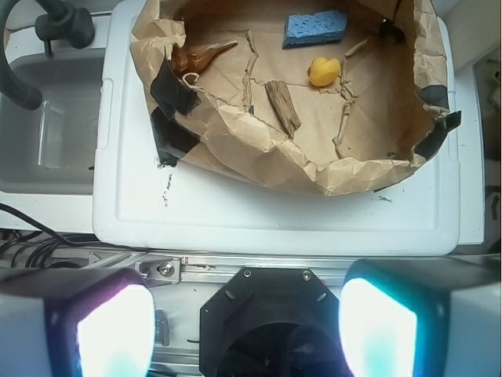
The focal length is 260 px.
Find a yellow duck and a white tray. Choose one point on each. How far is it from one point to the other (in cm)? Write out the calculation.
Yellow duck: at (325, 72), depth ≈ 26.4 cm
White tray: at (259, 216), depth ≈ 27.9 cm
Difference in the image plane ≈ 16.5 cm
Depth difference = 27.9 − 26.4 = 1.5 cm
Total distance = √(difference in the image plane² + depth difference²) = √(16.5² + 1.5²) = 16.6 cm
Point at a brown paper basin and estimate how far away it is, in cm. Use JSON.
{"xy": [329, 177], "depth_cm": 16.8}
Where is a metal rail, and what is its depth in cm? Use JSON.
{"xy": [181, 266], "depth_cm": 28.1}
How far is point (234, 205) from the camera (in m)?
0.28
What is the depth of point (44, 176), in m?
0.29
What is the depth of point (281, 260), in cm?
27.6
